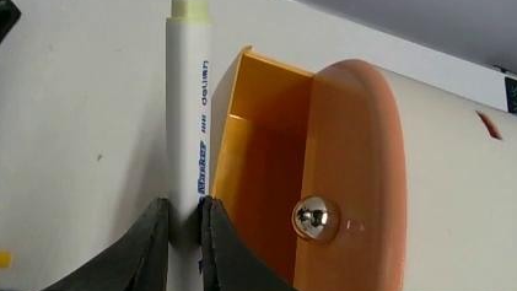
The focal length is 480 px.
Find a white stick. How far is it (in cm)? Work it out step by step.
Position in the image: (189, 27)
Edges: (168, 193), (203, 194)
Apparent size = sqrt((203 - 168)^2 + (194 - 193)^2) = 35 px
Real size ≈ 1.0 cm
Distance from the camera = focal length * real size / apparent size = 480 * 1.0 / 35 = 13.7 cm
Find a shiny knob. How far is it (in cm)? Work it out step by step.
Position in the image: (314, 216)
Edges: (292, 219), (339, 219)
Apparent size = 339 - 292 = 47 px
Real size ≈ 2.1 cm
Distance from the camera = focal length * real size / apparent size = 480 * 2.1 / 47 = 21.4 cm
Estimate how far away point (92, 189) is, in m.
0.418
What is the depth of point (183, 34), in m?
0.129
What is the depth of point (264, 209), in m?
0.341
